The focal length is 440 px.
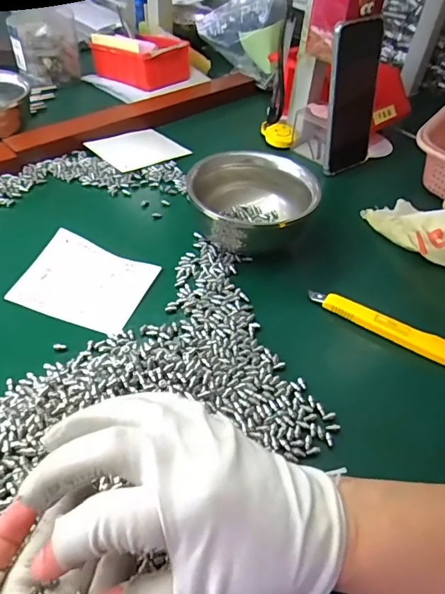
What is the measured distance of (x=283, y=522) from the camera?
196 millimetres

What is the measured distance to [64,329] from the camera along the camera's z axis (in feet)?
1.223

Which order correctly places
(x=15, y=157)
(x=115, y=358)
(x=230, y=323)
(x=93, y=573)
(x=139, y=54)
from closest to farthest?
(x=93, y=573)
(x=115, y=358)
(x=230, y=323)
(x=15, y=157)
(x=139, y=54)

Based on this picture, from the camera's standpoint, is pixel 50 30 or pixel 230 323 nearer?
pixel 230 323

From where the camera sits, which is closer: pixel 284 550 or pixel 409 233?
pixel 284 550

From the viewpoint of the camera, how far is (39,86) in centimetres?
69.9

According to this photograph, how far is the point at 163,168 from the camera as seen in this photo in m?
0.553

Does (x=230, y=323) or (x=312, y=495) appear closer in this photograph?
(x=312, y=495)

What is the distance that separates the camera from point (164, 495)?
18.3 cm

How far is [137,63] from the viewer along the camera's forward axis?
2.140 feet

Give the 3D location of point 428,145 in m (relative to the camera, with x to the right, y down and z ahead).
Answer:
(0.231, -0.170, 0.499)

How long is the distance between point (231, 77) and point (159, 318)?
50.9 cm

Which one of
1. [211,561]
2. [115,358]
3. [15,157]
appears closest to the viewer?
[211,561]

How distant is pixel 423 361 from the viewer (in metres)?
0.371

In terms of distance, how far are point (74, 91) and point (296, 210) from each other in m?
0.510

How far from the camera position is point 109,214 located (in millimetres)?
487

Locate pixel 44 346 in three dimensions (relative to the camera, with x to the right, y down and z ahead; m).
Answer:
(-0.144, 0.040, 0.359)

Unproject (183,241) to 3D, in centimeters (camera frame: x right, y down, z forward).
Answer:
(-4.0, -5.8, 46.0)

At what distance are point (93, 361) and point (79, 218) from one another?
0.658ft

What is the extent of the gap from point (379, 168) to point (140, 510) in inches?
21.81

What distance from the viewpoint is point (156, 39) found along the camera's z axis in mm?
693

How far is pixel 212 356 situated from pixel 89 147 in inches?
14.10

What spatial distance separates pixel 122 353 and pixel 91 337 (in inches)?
1.46
